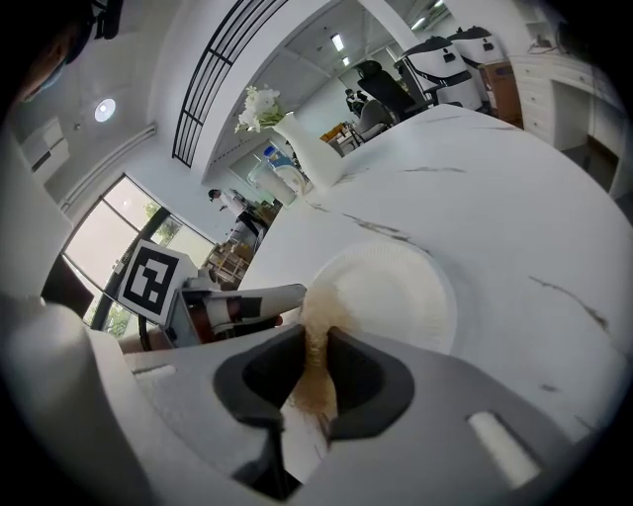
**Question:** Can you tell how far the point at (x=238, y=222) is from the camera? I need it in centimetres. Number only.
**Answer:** 362.1

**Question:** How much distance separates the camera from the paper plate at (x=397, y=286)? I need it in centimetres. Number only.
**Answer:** 12.2

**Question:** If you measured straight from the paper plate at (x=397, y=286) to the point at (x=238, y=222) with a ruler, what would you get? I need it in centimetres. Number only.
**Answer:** 419.1

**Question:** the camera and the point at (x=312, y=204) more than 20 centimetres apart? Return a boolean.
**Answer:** true

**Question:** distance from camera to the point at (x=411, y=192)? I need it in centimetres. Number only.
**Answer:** 17.2

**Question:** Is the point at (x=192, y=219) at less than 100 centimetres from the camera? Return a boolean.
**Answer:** false

